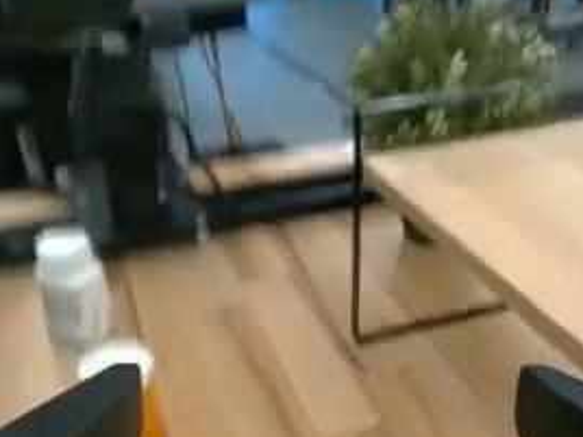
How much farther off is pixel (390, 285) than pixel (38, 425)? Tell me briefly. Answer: Just about 52.8cm.
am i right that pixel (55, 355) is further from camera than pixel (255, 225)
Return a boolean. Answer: false
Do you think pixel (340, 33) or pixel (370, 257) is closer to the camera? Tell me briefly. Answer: Closer: pixel (370, 257)
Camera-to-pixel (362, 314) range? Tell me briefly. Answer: Approximately 57.1cm.
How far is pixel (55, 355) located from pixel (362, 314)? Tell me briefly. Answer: 24.3cm or so.
